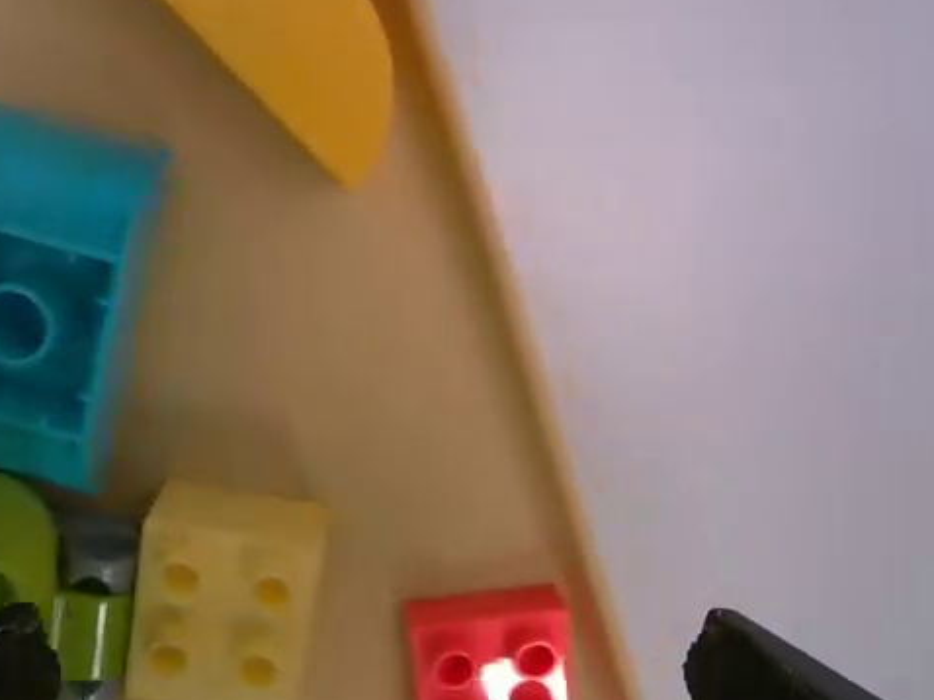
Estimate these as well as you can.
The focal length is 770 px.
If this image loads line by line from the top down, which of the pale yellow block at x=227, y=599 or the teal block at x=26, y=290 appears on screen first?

the teal block

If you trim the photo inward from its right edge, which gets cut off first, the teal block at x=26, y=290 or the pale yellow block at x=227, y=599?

the pale yellow block

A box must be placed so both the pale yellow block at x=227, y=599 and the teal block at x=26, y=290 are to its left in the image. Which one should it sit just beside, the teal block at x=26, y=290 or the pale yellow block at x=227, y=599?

the pale yellow block

